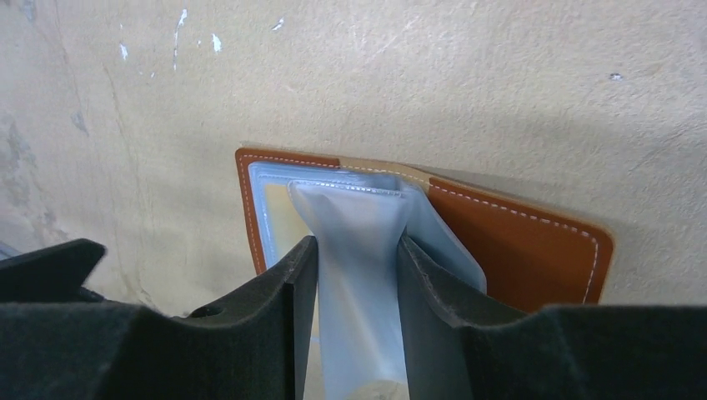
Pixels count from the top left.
1. In three-dimensional space, how far apart are pixel 72,179 and pixel 418,111?
~291 mm
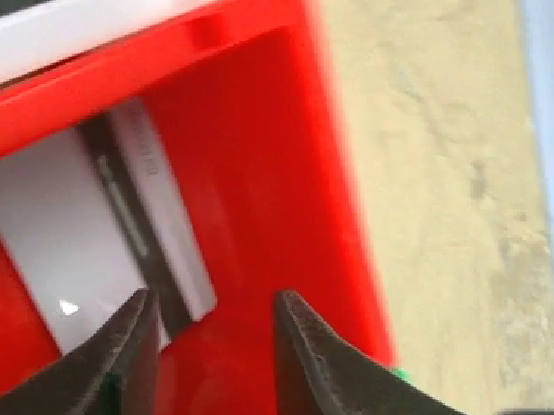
2. In three-dimensional space, how far apart are pixel 376,199 and pixel 176,130?
~137 mm
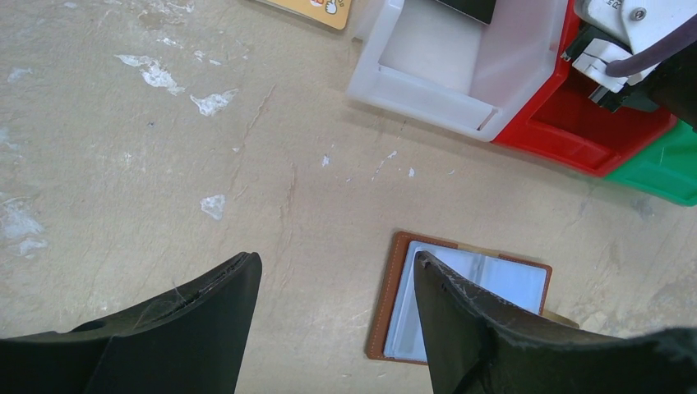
3. In three-dimensional space, how far apart are pixel 65,158 and pixel 357,280?
~210 mm
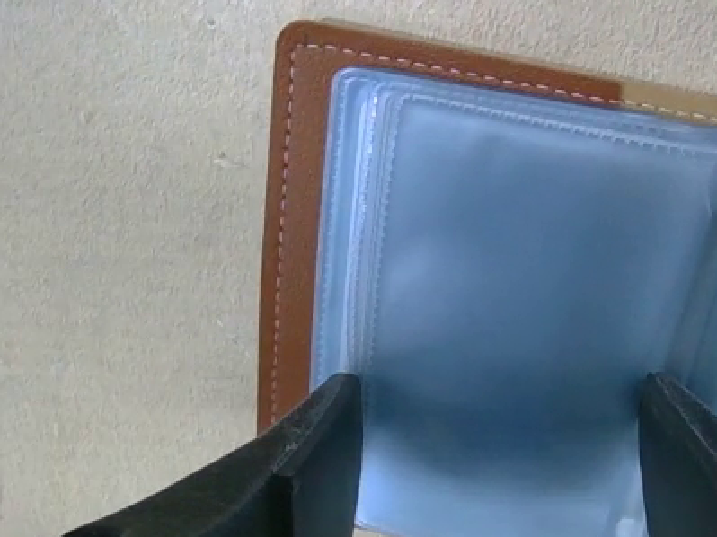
4. In three-dimensional space, how far apart are pixel 385,523 and pixel 166,263?
~70 mm
